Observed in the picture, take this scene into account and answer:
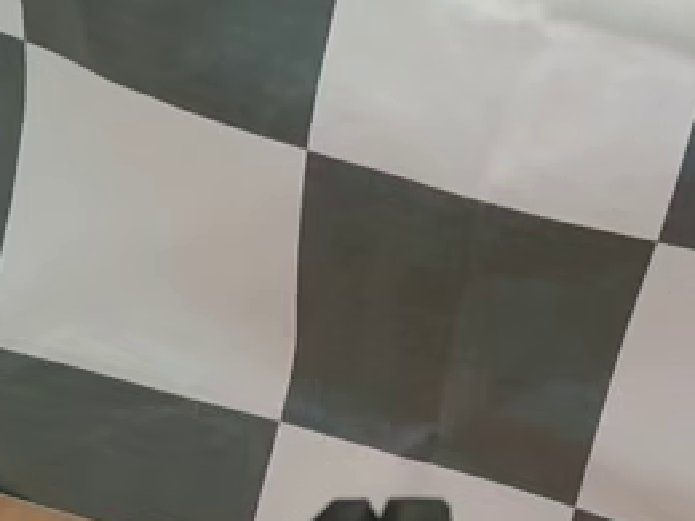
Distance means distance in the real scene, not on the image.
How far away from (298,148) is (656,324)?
176mm

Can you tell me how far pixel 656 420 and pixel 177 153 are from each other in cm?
25.1

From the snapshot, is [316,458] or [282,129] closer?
[282,129]

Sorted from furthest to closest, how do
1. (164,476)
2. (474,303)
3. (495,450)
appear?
(164,476) > (495,450) > (474,303)

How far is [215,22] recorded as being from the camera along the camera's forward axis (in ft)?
1.502

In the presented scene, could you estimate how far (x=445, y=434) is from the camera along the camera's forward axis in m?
0.507

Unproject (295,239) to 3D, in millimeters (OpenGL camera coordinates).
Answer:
(-23, 10, -484)

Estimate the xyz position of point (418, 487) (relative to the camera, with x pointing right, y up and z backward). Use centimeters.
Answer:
(3.6, -11.3, -51.8)

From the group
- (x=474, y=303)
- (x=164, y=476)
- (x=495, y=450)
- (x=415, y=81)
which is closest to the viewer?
(x=415, y=81)

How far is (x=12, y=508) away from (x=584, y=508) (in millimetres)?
290

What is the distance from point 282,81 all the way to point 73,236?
142 mm

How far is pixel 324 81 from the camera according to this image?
448 mm

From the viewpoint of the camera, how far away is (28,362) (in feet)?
1.800

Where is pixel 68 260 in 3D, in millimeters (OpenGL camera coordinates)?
(-134, 0, -532)

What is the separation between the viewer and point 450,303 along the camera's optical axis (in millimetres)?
472

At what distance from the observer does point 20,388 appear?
552 mm

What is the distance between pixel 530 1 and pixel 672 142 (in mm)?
82

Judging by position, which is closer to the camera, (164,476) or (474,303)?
(474,303)

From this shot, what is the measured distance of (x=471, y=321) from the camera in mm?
473

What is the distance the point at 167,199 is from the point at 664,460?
0.263 m

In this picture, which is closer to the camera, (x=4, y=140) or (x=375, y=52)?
(x=375, y=52)

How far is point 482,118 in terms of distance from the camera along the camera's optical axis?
432mm

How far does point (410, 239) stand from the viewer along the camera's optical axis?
1.518 feet
